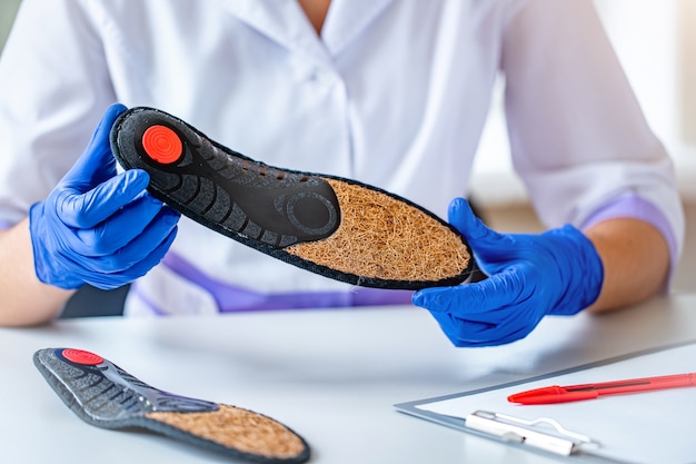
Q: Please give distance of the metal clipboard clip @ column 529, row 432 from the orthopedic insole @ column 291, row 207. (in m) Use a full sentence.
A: The real-world distance between the metal clipboard clip @ column 529, row 432 and the orthopedic insole @ column 291, row 207 is approximately 0.221 meters.
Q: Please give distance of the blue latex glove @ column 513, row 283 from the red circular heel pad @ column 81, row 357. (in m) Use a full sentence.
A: The real-world distance between the blue latex glove @ column 513, row 283 and the red circular heel pad @ column 81, row 357 is approximately 0.308 meters.
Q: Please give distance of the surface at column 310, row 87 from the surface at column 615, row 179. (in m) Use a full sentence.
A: The real-world distance between the surface at column 310, row 87 and the surface at column 615, row 179 is approximately 0.299 meters.
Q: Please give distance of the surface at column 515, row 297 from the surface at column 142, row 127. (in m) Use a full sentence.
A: The real-world distance between the surface at column 515, row 297 and the surface at column 142, row 127 is approximately 0.295 meters.
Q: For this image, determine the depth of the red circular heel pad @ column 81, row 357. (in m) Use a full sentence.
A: Looking through the camera, the red circular heel pad @ column 81, row 357 is about 0.870 meters away.
